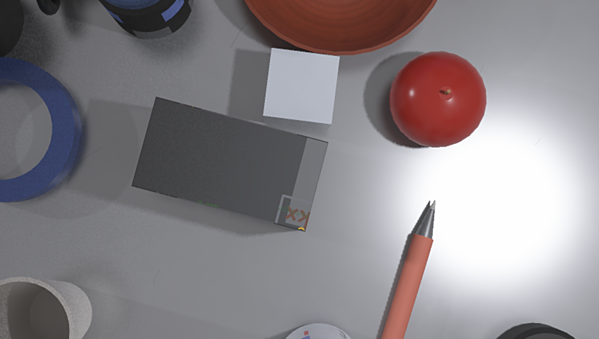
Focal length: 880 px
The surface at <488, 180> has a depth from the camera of 68.7 cm.
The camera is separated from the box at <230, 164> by 60.2 cm.
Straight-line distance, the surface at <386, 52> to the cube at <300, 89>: 9.3 cm.
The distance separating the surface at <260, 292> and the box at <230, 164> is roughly 12.6 cm.
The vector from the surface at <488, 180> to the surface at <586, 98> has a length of 10.3 cm.
